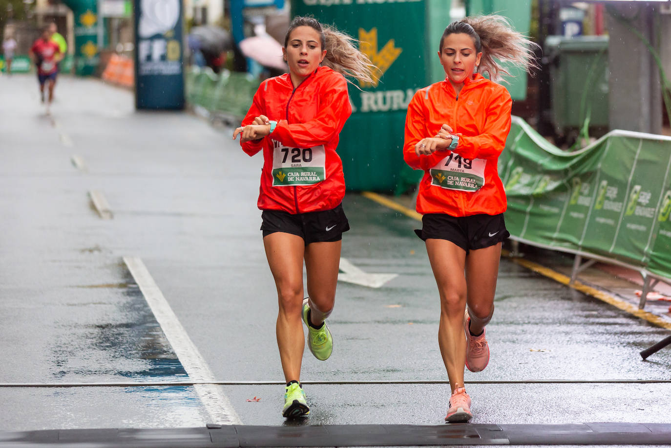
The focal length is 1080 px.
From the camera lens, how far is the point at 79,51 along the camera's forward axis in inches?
2319

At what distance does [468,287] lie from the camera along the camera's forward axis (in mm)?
5660

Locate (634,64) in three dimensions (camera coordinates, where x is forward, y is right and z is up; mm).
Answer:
(12344, 3431, 1824)

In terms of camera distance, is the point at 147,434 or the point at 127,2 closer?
the point at 147,434

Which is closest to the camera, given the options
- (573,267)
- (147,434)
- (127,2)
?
(147,434)

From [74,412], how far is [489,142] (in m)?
2.49

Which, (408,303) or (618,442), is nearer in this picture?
(618,442)

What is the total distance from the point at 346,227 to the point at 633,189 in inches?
163

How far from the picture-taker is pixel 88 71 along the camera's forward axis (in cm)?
5766

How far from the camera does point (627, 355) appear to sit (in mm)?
6973

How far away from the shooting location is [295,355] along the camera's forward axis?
554cm

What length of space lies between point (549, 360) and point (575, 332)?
2.94 feet

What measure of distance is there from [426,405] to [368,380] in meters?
0.58

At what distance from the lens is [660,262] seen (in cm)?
827

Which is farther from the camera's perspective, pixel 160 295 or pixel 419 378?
pixel 160 295

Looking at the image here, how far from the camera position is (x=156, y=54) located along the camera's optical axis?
1242 inches

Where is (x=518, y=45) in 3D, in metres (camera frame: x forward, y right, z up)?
(5.89, 1.00, 0.98)

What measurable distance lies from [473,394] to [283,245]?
1.42 m

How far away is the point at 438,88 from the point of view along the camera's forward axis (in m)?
5.60

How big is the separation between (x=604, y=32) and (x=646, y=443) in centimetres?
2463

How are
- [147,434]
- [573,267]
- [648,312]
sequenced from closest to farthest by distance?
[147,434], [648,312], [573,267]

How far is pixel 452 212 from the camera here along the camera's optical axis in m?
5.50

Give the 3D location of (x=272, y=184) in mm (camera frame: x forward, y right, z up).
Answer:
(5602, -327, 205)
